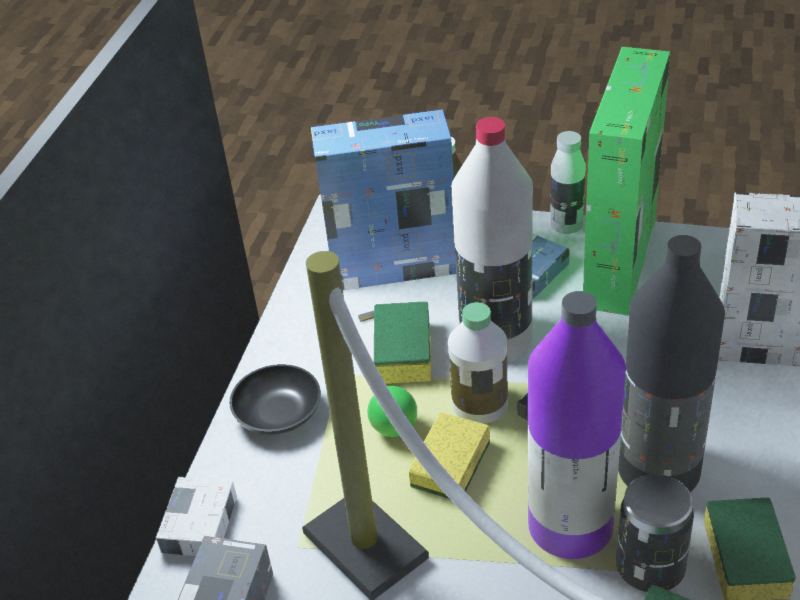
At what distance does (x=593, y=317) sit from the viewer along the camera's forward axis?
3.354 ft

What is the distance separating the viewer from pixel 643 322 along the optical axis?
110.5 cm

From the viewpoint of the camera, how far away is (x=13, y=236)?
1185 mm

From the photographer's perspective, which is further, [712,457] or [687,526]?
[712,457]

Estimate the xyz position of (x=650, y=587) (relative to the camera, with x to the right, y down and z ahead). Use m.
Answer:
(0.239, 0.274, 1.130)

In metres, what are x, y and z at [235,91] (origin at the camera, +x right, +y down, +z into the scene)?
(-0.461, -0.584, 3.321)

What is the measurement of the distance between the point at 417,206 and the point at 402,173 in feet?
0.18

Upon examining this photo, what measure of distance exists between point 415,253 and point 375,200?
0.10 metres

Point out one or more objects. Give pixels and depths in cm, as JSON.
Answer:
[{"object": "box", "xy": [388, 197], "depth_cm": 144.3}]

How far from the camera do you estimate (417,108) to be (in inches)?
125.55

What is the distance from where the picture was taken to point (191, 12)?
5.058 ft

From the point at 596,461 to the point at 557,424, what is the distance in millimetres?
63

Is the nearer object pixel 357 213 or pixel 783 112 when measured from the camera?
pixel 357 213

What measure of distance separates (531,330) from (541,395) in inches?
14.14

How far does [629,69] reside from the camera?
1388mm

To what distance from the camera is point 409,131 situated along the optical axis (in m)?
1.41

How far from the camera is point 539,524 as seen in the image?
118.8cm

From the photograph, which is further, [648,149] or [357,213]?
[357,213]
